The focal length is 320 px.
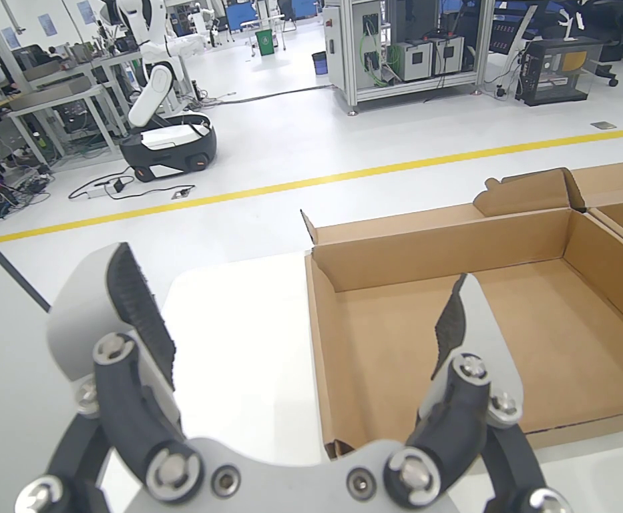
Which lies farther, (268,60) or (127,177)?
(268,60)

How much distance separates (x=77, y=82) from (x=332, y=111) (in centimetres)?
247.7

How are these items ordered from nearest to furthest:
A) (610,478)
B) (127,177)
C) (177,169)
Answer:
1. (610,478)
2. (177,169)
3. (127,177)

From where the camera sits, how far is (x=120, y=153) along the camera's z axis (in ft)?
10.127

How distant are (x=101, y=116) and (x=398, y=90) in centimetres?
300.9

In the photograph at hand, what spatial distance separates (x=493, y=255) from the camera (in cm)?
39.8

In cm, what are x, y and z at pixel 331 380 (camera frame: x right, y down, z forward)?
(1.6, 10.0, 25.7)

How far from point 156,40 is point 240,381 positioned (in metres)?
2.427

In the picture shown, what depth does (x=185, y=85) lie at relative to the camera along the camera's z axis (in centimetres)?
372.4

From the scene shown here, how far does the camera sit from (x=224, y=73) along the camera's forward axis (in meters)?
4.628

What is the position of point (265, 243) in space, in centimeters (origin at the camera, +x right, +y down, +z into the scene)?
(-24.0, -6.6, 166.4)

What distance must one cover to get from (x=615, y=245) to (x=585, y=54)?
3.179 metres

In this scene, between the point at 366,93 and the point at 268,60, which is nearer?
the point at 366,93

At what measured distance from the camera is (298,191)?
2016 millimetres

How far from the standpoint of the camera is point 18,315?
43.8cm

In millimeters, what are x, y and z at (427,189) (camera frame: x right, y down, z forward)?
(648, -375, 1830)

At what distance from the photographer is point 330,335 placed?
1.005 feet

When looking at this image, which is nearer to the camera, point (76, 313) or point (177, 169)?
point (76, 313)

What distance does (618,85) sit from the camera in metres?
2.597

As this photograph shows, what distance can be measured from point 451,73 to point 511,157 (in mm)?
1337

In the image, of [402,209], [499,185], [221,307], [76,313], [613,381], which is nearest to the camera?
[76,313]

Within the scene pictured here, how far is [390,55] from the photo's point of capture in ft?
9.337

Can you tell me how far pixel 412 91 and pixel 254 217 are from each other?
6.496 ft
